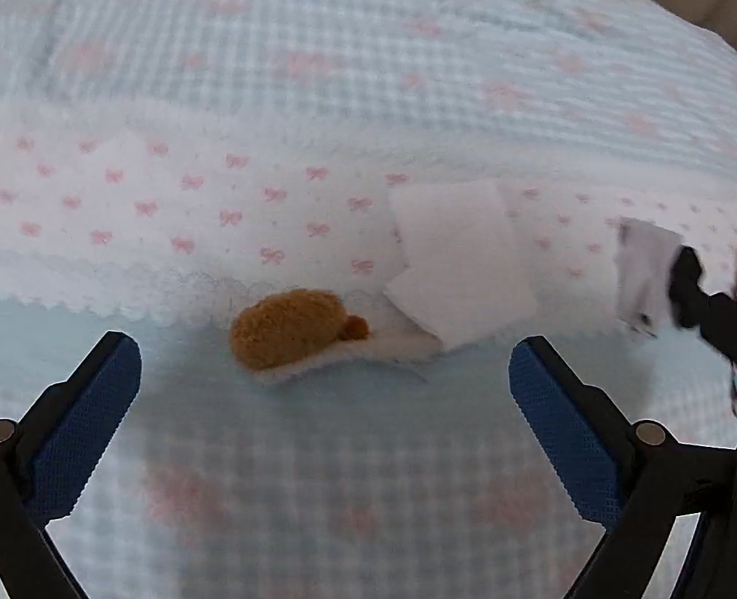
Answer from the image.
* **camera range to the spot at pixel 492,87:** 392 millimeters.
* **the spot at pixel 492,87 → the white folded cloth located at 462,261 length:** 198 millimeters.
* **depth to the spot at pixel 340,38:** 370 millimeters.
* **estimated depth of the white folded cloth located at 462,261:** 319 millimeters.
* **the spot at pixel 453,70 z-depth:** 387 millimeters.
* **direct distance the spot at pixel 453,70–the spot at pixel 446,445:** 331 millimeters.
